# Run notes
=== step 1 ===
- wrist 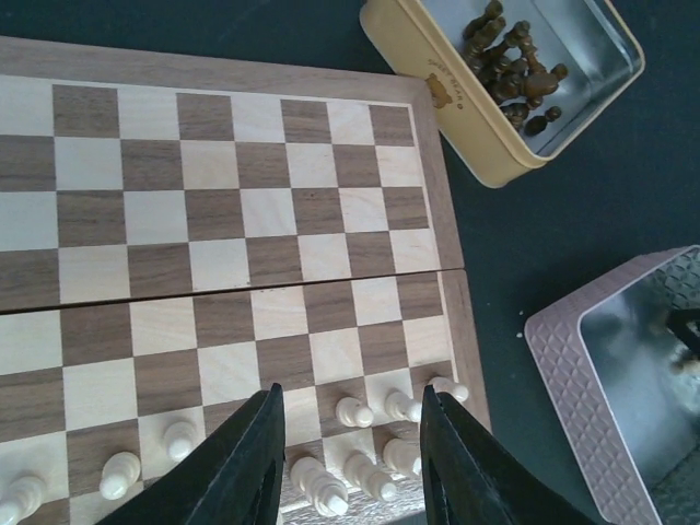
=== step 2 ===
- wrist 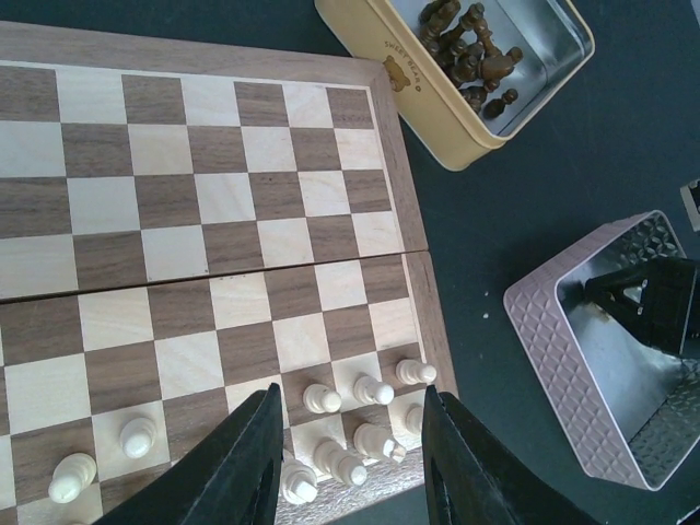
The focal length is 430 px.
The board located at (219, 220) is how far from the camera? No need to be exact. 24 cm.
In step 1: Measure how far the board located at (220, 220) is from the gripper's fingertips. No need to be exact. 17 cm.
